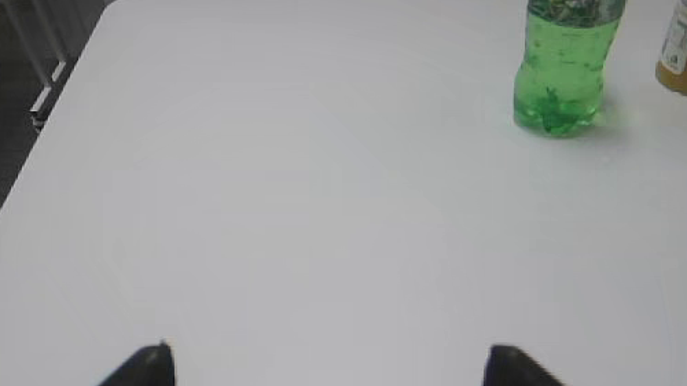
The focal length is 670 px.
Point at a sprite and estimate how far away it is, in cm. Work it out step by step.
Position in the image: (572, 24)
Edges: (526, 9), (618, 24)
Size in the image = sqrt((618 - 526)^2 + (24 - 9)^2) = 93 px
Real size: about 5.4 cm
Distance = focal length * real size / size in the image = 670 * 5.4 / 93 = 38.9 cm
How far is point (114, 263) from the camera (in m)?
0.40
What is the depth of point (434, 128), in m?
0.48
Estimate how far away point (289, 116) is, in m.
0.49
